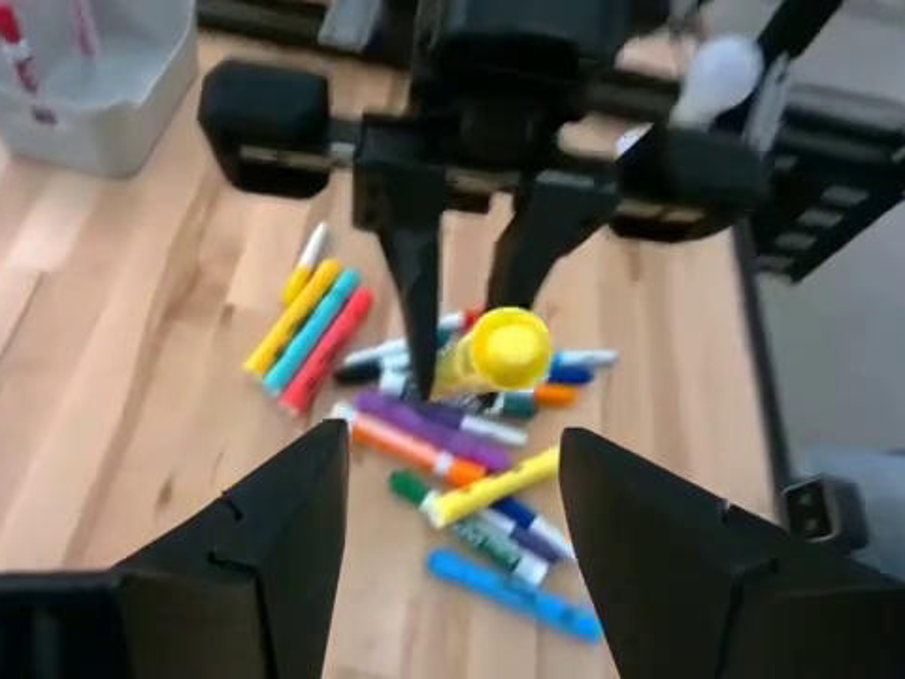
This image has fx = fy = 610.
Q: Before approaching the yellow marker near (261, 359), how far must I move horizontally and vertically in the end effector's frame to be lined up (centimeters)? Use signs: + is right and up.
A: (-11.5, -10.7)
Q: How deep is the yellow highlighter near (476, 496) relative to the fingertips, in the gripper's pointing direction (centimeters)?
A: 25.0
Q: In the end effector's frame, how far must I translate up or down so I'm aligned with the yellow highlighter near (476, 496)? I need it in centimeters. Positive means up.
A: -17.7
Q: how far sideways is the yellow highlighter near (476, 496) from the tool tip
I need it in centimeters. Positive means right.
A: 3.7
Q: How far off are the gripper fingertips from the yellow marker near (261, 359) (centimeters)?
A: 35.7
